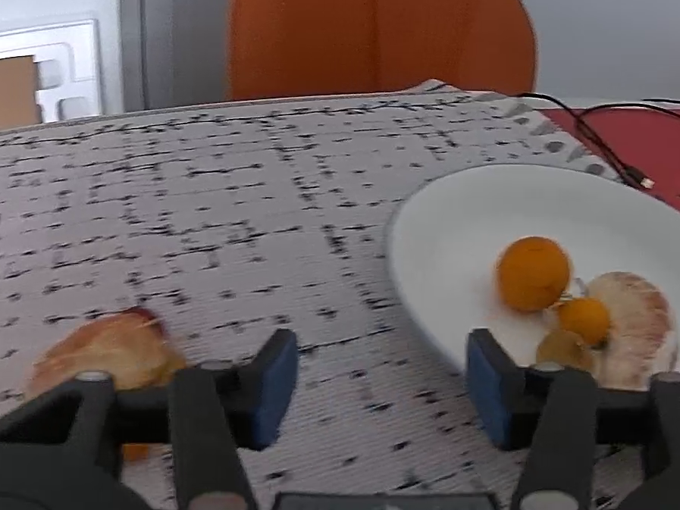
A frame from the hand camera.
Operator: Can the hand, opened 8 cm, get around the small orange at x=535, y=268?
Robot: Yes
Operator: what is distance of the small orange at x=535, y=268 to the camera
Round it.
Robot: 26 cm
